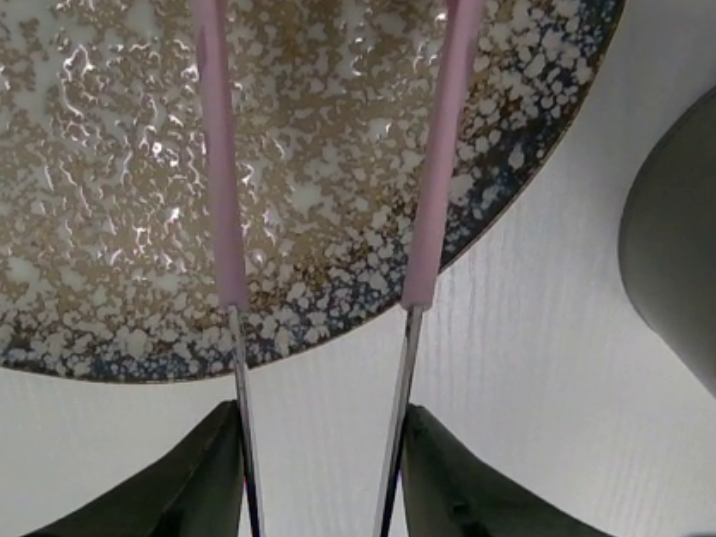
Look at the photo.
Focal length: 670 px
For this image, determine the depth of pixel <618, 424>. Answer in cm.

25.4

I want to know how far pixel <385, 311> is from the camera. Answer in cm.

20.4

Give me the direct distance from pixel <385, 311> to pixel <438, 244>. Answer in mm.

69

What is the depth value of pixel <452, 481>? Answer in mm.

96

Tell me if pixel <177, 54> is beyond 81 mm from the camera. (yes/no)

yes

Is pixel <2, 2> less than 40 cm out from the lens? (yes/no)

yes

